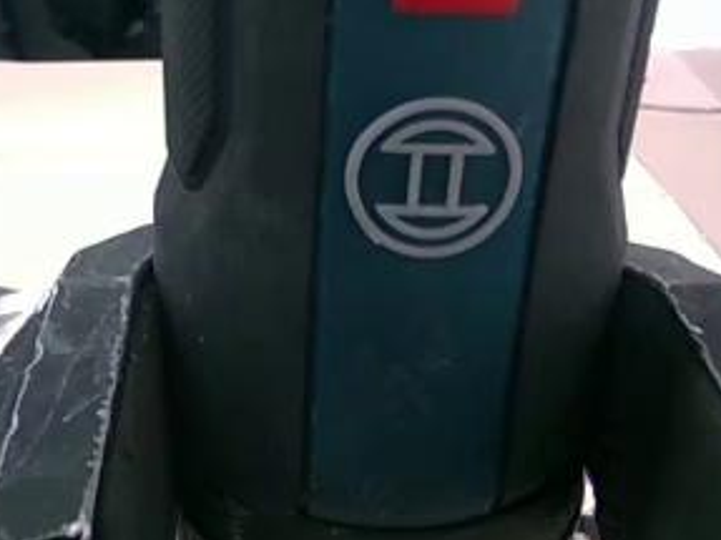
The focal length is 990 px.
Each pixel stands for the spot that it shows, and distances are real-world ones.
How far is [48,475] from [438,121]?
0.106 feet

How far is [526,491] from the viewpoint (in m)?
0.082

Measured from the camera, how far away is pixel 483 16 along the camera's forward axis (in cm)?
6.1

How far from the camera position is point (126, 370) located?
0.068 metres

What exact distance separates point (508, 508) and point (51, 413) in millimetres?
37

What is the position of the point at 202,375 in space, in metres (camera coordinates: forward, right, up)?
(0.077, -0.012, -0.008)

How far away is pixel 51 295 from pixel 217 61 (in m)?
0.025

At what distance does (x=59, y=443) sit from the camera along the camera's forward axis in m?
0.062

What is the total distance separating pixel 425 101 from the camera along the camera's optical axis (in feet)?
0.205

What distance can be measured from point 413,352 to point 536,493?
0.019 m

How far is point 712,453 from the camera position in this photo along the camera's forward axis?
0.068 metres

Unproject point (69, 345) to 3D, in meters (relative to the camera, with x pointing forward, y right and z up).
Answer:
(0.070, -0.020, -0.005)

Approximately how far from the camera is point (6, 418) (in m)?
0.064

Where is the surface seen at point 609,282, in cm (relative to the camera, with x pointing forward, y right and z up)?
(7.7, 1.9, -0.1)

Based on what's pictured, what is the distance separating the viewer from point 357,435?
75mm

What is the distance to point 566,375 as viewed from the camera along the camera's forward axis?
7.8 cm
